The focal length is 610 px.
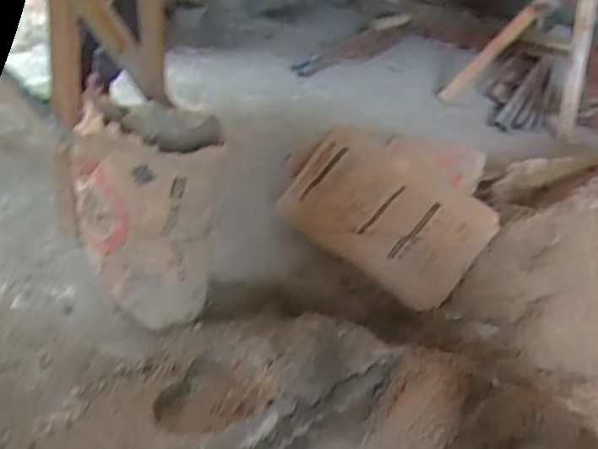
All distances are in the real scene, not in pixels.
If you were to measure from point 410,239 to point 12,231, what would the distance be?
116.9 cm

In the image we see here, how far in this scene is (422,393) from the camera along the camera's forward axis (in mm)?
1266

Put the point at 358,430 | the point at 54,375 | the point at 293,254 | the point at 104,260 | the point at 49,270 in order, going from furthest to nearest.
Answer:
the point at 293,254 > the point at 49,270 > the point at 104,260 > the point at 54,375 > the point at 358,430

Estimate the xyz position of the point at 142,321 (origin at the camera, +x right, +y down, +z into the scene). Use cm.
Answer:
(-39.3, 24.2, 153.9)

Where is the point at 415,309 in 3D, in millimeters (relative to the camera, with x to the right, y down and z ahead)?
(322, 235, 1704)

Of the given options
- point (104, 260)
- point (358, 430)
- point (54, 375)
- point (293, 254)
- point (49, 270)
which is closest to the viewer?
point (358, 430)

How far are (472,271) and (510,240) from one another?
148 millimetres

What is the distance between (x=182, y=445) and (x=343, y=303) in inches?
26.95

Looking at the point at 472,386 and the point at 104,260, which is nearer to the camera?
the point at 472,386

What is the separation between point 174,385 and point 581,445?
0.834 meters

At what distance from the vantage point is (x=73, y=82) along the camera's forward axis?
1553 mm

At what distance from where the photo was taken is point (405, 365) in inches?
51.78

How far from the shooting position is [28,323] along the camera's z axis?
4.891ft

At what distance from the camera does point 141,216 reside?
1384mm

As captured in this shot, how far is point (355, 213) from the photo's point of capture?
175.4 cm

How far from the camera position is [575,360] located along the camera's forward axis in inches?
63.51

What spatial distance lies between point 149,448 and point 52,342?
49.5 cm

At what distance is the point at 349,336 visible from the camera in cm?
131.4

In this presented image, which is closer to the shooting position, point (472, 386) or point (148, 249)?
point (472, 386)

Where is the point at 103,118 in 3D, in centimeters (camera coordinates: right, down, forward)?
(-40.2, -21.8, 126.2)

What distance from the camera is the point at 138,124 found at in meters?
1.413

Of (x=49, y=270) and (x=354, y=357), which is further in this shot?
(x=49, y=270)

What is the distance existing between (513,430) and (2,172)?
5.873ft
